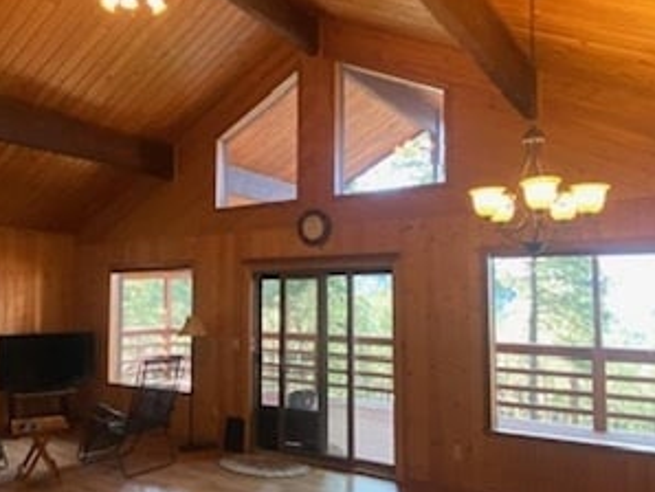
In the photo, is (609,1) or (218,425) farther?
(218,425)

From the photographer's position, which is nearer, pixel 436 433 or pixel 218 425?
pixel 436 433

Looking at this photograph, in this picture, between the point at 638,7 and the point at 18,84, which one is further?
the point at 18,84

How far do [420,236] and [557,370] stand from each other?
152 cm

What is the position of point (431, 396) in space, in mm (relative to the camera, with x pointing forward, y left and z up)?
(5203, -869, -1274)

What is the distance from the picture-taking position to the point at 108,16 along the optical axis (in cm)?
517

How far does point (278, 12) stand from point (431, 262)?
255 cm

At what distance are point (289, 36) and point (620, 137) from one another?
2910mm

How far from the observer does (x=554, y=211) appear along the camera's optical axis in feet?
10.3

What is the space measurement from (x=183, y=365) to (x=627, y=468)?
464cm

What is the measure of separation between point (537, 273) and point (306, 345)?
2.33 m

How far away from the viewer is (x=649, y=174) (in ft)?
14.3

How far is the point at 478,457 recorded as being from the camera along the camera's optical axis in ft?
16.1

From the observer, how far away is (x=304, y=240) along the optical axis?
6049mm

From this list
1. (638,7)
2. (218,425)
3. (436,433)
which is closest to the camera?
(638,7)

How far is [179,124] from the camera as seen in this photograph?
272 inches

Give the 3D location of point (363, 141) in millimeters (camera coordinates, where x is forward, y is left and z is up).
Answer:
(6021, -338, 987)

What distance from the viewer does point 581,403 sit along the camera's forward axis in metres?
4.68

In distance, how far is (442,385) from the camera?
5151 millimetres

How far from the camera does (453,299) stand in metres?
5.14

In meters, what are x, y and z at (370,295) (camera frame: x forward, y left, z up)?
(5.71, -0.39, -0.47)

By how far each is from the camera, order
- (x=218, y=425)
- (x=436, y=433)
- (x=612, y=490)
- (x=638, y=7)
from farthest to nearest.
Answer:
1. (x=218, y=425)
2. (x=436, y=433)
3. (x=612, y=490)
4. (x=638, y=7)

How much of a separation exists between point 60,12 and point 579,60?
3886mm
